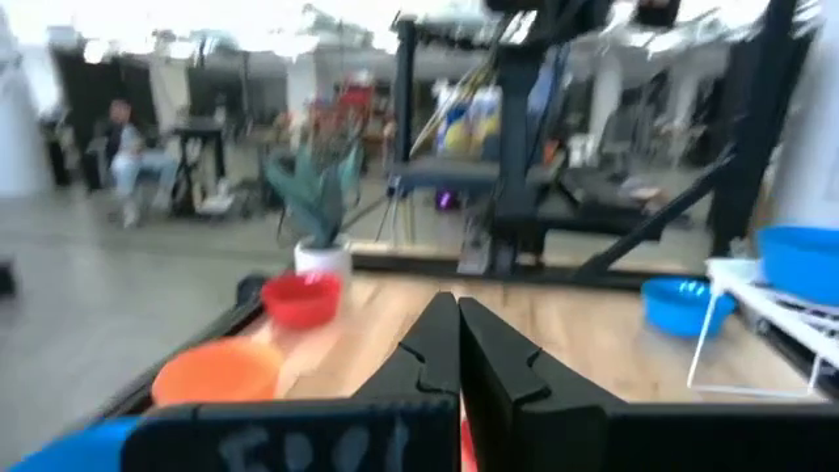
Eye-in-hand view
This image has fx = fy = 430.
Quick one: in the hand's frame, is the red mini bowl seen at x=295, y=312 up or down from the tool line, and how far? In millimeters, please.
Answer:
198 millimeters down.
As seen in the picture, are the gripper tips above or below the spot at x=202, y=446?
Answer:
Above.
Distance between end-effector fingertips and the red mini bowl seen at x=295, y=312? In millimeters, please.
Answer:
431 millimeters.
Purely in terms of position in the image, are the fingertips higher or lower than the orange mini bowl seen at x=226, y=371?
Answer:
Higher.
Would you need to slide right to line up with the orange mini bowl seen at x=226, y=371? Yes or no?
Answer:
No.
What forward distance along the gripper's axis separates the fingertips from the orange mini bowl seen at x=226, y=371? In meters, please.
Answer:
0.25 meters.
